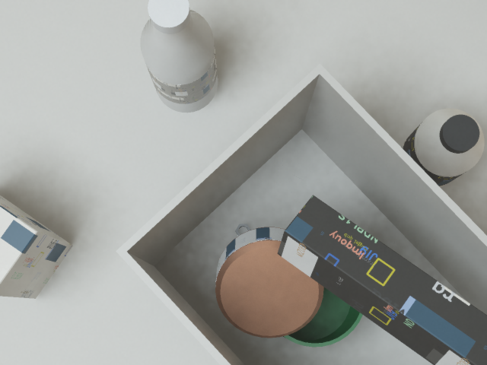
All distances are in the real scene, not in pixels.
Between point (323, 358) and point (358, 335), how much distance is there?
3.9cm

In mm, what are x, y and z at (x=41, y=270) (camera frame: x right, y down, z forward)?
(-176, 77, 861)

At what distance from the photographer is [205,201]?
31.95 inches

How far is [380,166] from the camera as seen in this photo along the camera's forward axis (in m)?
0.78

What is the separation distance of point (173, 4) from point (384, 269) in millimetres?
244

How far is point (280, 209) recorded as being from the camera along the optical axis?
3.027 ft

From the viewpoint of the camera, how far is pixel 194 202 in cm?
76.7

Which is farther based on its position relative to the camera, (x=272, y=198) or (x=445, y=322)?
(x=272, y=198)

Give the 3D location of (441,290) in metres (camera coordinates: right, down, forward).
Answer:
(0.141, 0.077, 0.704)

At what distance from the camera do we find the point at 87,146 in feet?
3.06

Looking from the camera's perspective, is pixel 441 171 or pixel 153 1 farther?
pixel 441 171

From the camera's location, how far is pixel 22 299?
36.01 inches

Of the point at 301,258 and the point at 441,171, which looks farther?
the point at 441,171

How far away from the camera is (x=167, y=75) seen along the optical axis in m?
0.80

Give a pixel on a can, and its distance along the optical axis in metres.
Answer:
(264, 287), 0.769 metres

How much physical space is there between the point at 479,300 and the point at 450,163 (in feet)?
0.43

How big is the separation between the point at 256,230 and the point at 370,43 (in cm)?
26.2

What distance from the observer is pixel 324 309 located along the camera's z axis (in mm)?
907
